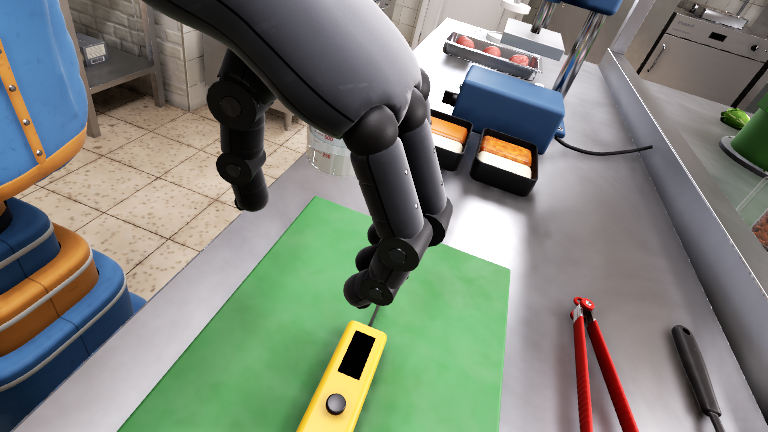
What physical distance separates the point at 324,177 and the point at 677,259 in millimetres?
581

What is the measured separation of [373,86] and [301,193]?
0.460 m

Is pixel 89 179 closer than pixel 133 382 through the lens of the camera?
No

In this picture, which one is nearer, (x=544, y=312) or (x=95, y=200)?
(x=544, y=312)

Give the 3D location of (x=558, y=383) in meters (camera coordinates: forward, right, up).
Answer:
(0.417, 0.182, -0.175)

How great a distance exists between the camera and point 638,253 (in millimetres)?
636

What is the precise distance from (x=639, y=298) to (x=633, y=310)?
0.107 feet

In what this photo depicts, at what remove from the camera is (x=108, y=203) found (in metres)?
1.687

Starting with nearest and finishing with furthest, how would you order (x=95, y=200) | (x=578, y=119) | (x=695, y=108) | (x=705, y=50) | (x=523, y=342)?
(x=523, y=342) < (x=578, y=119) < (x=695, y=108) < (x=95, y=200) < (x=705, y=50)

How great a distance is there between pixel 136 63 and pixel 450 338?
2.449m

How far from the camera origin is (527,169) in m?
0.709

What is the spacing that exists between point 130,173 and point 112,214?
0.294 meters

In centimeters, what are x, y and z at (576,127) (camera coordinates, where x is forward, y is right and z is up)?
(101.4, 48.8, 22.4)

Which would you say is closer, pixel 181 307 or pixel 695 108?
pixel 181 307

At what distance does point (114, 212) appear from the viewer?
165.7cm

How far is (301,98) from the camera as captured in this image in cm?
11.6

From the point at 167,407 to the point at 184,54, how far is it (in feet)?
7.649

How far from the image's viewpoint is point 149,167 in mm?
1922

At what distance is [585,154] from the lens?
35.20 inches

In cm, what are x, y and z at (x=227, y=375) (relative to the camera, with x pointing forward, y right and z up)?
(33.5, -13.1, -13.4)

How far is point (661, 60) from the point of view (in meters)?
2.888

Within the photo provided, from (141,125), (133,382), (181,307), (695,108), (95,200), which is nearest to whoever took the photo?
(133,382)

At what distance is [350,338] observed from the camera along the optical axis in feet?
1.196
